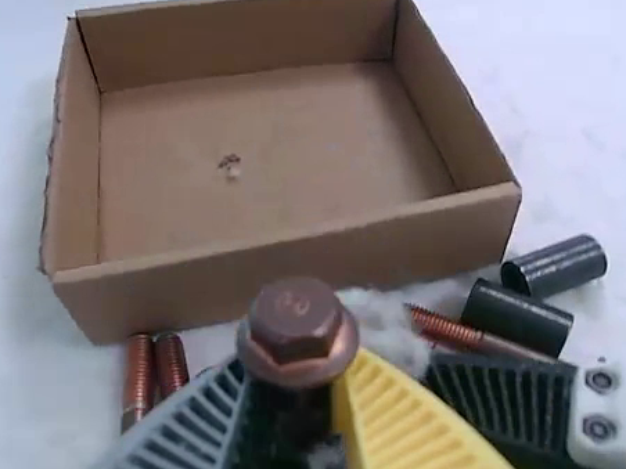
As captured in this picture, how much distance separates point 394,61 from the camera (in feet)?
1.024

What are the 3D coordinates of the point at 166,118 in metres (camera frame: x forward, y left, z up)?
(0.289, 0.067, 0.053)

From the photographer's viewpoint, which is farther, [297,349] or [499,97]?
[499,97]

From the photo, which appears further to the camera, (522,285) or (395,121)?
(395,121)

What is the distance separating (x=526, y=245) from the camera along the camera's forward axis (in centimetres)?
24.1

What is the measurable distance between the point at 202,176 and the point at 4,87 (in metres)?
0.106

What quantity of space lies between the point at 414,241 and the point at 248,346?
117 millimetres

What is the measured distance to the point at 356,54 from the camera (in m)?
0.312

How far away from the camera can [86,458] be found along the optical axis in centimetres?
19.2

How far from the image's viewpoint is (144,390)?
7.70 inches

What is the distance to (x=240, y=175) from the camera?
0.268m

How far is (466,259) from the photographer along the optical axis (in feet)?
0.766

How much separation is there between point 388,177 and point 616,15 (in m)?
0.170

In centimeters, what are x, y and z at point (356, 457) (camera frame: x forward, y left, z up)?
(9.5, -0.7, -3.4)

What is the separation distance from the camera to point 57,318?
220mm

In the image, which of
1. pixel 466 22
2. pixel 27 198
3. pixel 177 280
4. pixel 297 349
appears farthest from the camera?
pixel 466 22

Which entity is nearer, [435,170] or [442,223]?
[442,223]

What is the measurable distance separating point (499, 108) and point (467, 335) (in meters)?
0.123

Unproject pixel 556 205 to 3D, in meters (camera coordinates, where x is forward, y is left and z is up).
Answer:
(0.252, -0.098, 0.012)

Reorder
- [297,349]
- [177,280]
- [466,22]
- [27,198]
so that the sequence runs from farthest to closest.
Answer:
1. [466,22]
2. [27,198]
3. [177,280]
4. [297,349]

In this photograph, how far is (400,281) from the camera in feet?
0.765

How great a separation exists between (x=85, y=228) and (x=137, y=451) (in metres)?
0.158

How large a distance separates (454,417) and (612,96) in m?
0.246
